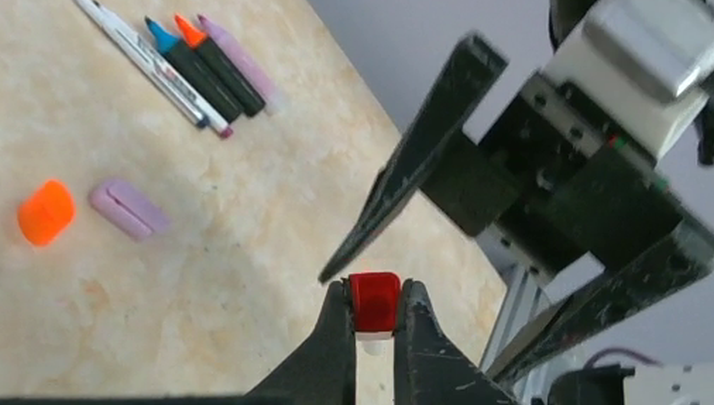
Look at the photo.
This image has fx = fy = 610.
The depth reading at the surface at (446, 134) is 25.8 centimetres.
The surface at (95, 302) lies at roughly 34.9 centimetres from the camera.
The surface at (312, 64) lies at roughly 63.8 centimetres from the camera.
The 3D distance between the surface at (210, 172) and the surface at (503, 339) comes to 38.1 centimetres.
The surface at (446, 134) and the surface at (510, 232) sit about 7.4 centimetres from each other.
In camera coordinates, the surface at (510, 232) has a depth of 30.4 centimetres.
